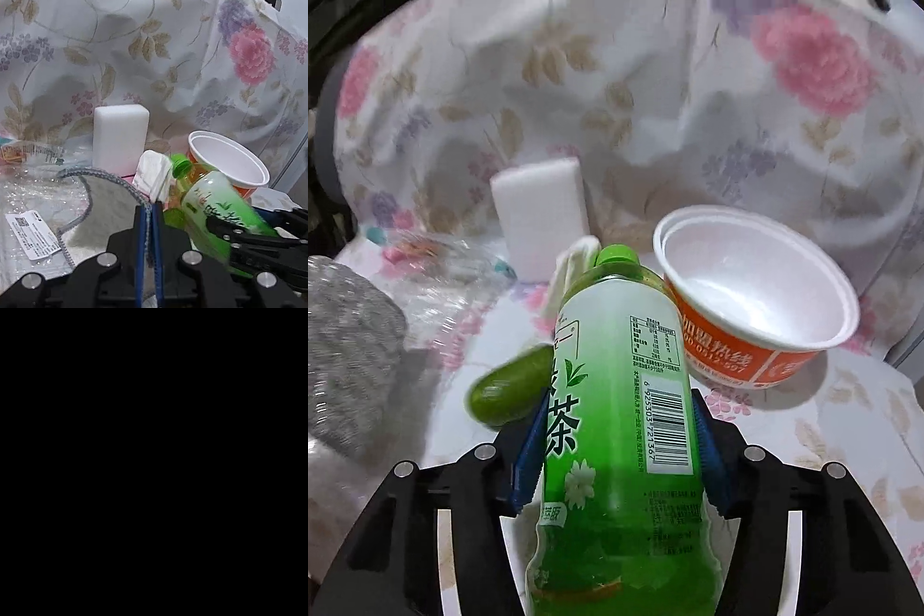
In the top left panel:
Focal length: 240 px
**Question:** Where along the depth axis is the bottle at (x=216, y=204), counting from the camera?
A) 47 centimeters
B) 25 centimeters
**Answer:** B

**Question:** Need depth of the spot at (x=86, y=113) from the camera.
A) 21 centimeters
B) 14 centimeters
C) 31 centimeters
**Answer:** C

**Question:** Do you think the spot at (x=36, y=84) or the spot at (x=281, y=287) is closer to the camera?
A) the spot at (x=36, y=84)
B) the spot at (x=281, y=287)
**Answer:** B

